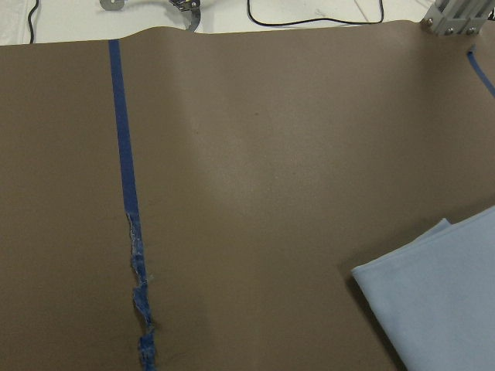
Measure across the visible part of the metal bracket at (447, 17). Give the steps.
Actual size ~ 7.1 cm
Edge pixels: (425, 17), (487, 17)
Size in pixels = 487 - 425 = 62 px
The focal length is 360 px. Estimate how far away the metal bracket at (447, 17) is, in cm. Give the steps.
Depth = focal length * actual size / size in pixels = 360 * 7.1 / 62 = 41.2 cm
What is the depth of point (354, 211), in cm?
29.8
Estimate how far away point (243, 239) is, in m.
0.272
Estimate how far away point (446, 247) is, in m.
0.290
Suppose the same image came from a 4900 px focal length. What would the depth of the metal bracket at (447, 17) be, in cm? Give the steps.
Depth = focal length * actual size / size in pixels = 4900 * 7.1 / 62 = 561.1 cm
